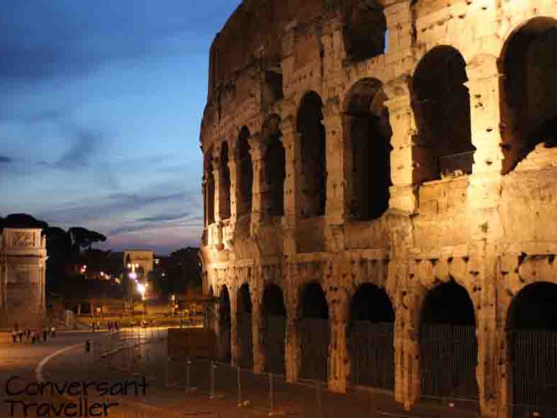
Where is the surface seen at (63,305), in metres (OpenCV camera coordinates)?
(-20.99, 9.48, 75.34)

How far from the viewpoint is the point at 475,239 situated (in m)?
16.9

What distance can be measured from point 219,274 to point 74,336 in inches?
968

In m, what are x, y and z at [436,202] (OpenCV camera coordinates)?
(3.78, -0.15, 18.46)

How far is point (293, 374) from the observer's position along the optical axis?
23.5 m

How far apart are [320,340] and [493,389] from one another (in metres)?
7.43

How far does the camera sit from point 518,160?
17103mm

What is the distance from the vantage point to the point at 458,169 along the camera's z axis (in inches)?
764

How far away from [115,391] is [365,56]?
12.0 meters

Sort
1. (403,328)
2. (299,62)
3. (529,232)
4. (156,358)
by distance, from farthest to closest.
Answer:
(156,358) → (299,62) → (403,328) → (529,232)

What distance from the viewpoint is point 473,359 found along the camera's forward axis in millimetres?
17802

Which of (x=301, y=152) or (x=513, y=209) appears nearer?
(x=513, y=209)

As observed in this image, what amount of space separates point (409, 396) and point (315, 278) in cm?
526

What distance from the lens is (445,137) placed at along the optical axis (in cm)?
2049

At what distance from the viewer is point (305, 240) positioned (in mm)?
23363

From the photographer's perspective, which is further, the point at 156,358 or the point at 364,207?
the point at 156,358

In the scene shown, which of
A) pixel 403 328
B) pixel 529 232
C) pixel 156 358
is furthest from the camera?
pixel 156 358

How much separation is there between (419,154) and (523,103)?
2.76m

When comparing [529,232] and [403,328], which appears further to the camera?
[403,328]

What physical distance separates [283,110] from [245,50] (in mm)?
5431

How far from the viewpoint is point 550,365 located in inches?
626

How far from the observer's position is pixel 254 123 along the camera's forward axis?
88.1 feet

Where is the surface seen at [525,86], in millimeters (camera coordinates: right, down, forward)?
(5840, -2878, 18230)
